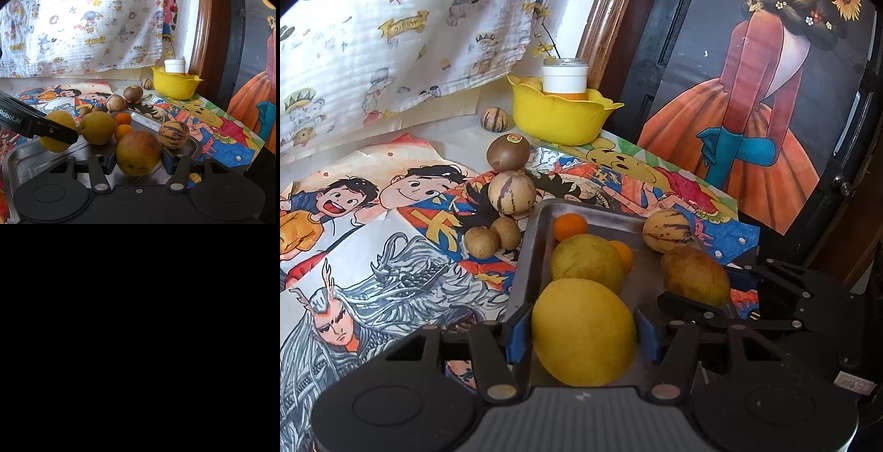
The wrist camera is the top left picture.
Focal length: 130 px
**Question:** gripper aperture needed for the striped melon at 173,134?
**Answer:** 5.2 cm

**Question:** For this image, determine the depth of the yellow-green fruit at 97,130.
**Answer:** 17.9 cm

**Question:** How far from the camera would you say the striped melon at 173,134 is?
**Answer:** 19.5 cm

